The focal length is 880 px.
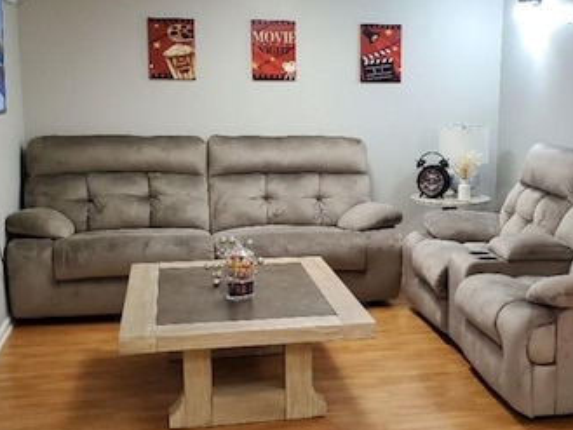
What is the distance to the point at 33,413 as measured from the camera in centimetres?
399

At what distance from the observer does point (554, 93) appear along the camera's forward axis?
5546 mm

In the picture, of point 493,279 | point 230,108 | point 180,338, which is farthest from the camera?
point 230,108

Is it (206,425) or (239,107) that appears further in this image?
(239,107)

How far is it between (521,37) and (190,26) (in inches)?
91.0

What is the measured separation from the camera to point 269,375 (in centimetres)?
427

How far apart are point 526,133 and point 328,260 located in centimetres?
175

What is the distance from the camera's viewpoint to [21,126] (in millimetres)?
6019

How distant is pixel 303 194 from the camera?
609 centimetres

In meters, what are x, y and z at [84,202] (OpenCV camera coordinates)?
(-1.29, -0.08, 5.86)

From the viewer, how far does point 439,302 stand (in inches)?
189

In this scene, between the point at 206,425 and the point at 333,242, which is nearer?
the point at 206,425

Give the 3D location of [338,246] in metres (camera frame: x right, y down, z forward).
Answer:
(0.33, 0.20, 5.51)

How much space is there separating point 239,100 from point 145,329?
302 centimetres

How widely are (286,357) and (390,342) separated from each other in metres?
1.24

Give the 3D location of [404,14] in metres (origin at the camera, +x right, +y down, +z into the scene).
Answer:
(0.86, -1.46, 6.35)

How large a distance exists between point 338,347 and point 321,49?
2.43 m

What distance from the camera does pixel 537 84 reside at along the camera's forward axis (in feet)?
19.1

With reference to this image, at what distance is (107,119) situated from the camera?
620cm

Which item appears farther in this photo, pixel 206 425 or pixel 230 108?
pixel 230 108

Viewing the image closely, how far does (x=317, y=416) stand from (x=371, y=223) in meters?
2.01

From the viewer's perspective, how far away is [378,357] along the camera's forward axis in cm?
462

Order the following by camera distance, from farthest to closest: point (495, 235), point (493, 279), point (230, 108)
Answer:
point (230, 108) → point (495, 235) → point (493, 279)
